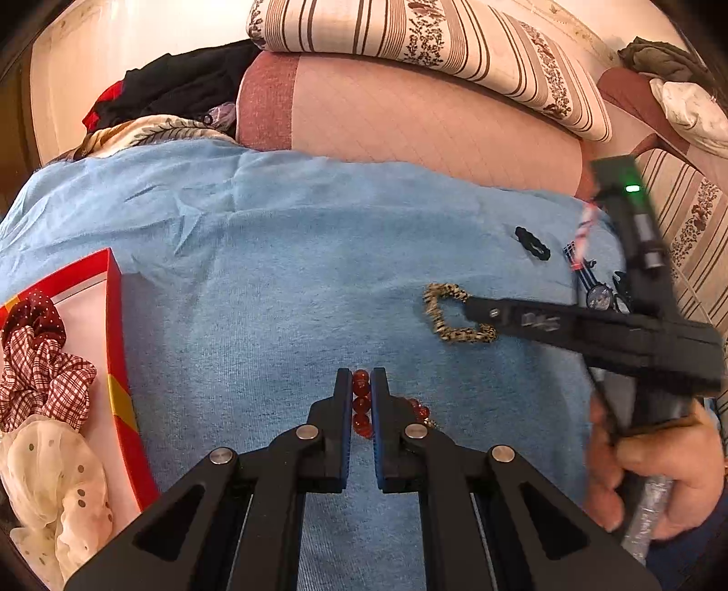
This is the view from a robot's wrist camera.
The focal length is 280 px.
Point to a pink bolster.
[409, 113]
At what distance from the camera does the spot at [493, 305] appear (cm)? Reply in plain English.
The z-distance from the camera to the spot at [493, 305] is 17.7 centimetres.
